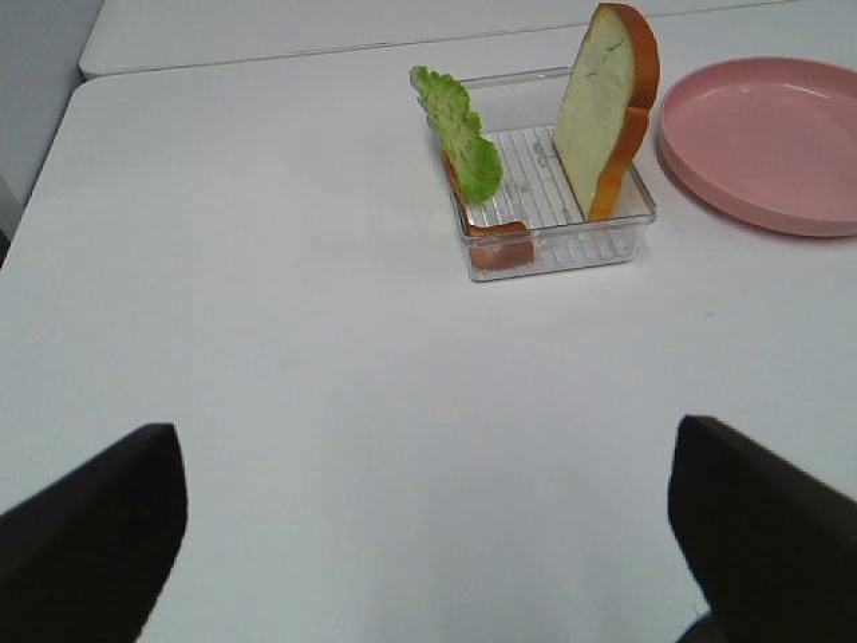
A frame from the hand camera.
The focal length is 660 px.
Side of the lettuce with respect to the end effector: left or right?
Right
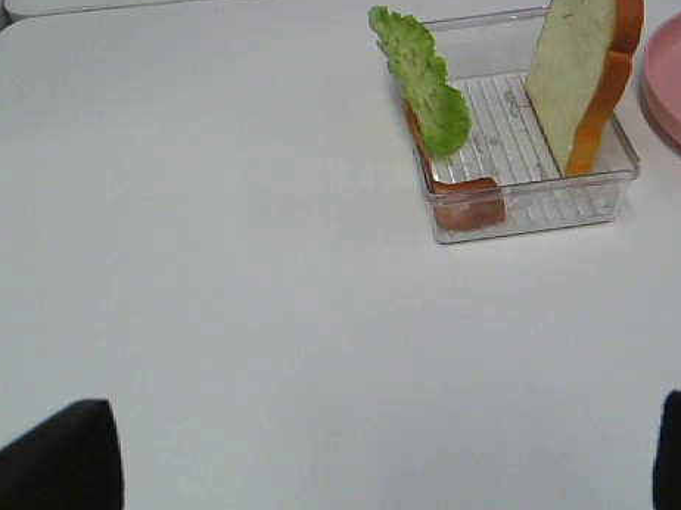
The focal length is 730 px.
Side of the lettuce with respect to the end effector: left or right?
Right
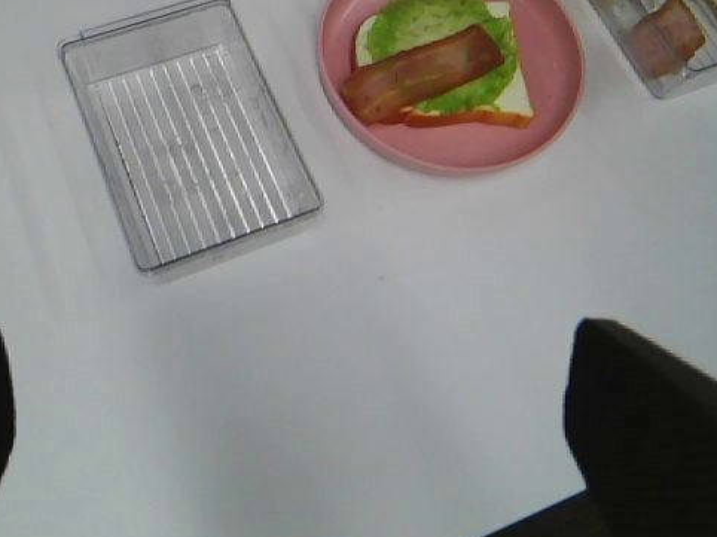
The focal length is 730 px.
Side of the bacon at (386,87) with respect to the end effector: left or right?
Right
